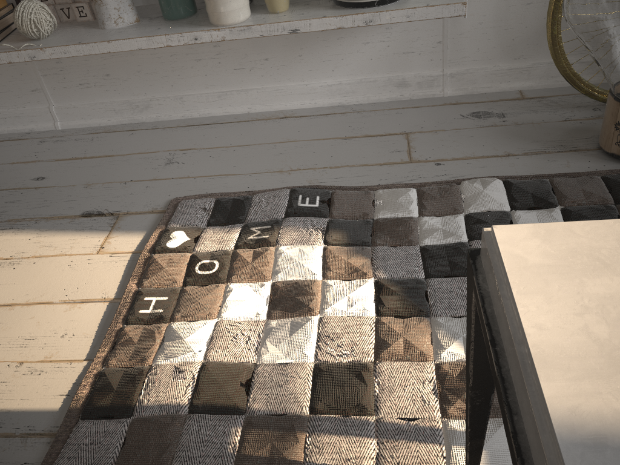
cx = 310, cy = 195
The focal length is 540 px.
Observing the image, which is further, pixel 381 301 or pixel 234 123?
pixel 234 123

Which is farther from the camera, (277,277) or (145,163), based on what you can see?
(145,163)

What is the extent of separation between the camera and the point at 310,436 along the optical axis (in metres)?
0.85

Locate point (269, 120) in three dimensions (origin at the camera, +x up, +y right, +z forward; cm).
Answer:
(25, -14, 178)

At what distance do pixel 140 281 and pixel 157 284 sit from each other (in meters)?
0.04

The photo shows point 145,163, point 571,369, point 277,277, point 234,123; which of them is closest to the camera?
point 571,369

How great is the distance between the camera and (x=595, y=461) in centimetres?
31

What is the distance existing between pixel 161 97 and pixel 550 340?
1.70 metres

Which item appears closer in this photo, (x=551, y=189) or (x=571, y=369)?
(x=571, y=369)

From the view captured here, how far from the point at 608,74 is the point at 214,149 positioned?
109cm

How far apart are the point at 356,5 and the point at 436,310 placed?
79 centimetres

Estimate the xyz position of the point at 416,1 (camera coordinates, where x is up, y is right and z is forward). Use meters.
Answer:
(0.49, 0.27, 1.36)

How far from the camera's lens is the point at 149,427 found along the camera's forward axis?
904 millimetres

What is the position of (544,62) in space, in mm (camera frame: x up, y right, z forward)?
(422, 738, 1688)

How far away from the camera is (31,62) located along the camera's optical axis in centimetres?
182

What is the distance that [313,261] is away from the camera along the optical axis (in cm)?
118

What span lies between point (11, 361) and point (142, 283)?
0.97 feet

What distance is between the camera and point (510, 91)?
1727 mm

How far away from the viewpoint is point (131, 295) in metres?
1.18

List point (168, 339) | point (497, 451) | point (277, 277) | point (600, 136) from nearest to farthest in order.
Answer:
1. point (497, 451)
2. point (168, 339)
3. point (277, 277)
4. point (600, 136)

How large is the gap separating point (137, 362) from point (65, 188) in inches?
31.0

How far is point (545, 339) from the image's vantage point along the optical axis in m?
0.38

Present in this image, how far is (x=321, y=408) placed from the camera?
0.89 meters
